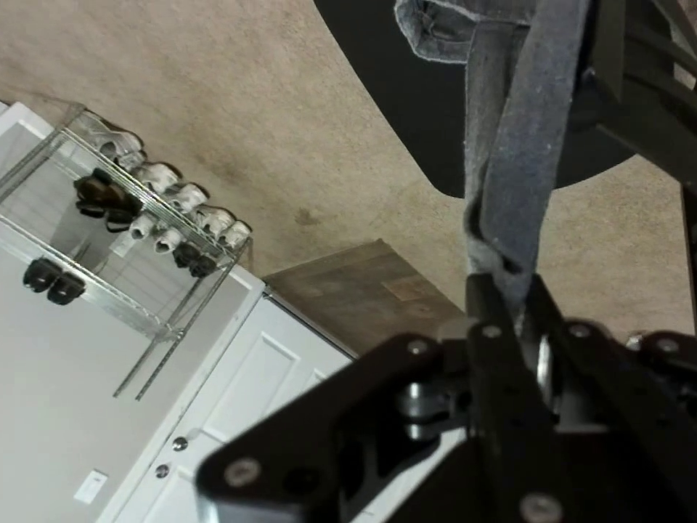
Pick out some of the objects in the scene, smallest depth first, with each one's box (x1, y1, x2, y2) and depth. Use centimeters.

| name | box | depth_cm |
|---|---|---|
| black shoe | [23, 259, 62, 293] | 221.8 |
| black shoe | [47, 273, 86, 305] | 225.6 |
| white shoe | [70, 111, 143, 161] | 226.6 |
| white shoe | [116, 150, 147, 173] | 232.0 |
| white light switch | [74, 470, 107, 504] | 233.0 |
| white shoe | [135, 163, 180, 195] | 235.2 |
| white shoe | [166, 183, 208, 214] | 241.1 |
| white shoe | [129, 214, 157, 240] | 247.2 |
| white shoe | [193, 206, 236, 238] | 250.0 |
| white shoe | [154, 228, 185, 254] | 252.5 |
| white shoe | [218, 221, 252, 249] | 254.2 |
| black shoe | [173, 243, 200, 268] | 260.9 |
| black shoe | [189, 256, 216, 278] | 265.5 |
| brown doormat | [265, 240, 463, 355] | 270.2 |
| white door | [115, 299, 448, 523] | 305.6 |

